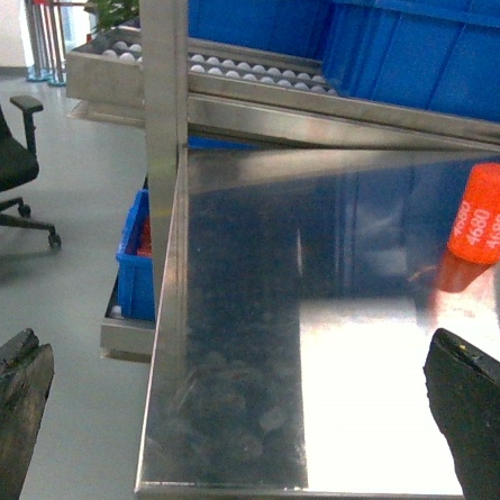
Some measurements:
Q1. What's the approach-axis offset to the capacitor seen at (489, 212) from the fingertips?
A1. 28.6 centimetres forward.

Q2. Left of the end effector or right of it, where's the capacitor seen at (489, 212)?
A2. The answer is right.

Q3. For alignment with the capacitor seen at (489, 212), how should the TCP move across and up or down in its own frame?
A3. It's 25.5 centimetres right and 11.0 centimetres down.

